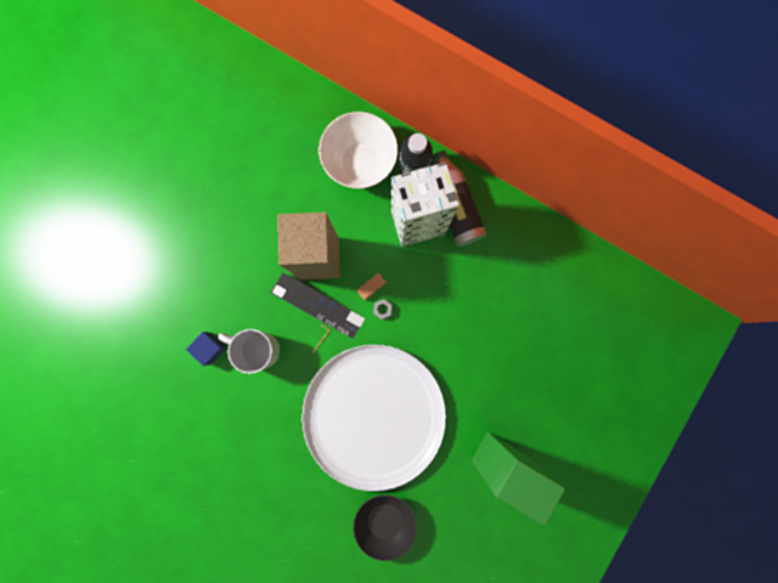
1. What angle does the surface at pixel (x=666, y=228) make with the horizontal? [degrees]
About 90 degrees.
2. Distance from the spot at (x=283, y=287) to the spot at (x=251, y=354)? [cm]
About 14.0 cm.
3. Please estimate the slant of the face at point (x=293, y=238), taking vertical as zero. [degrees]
About 90 degrees.
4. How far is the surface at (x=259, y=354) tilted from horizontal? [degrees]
About 0 degrees.
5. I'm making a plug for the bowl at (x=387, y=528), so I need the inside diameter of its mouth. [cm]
About 10.8 cm.
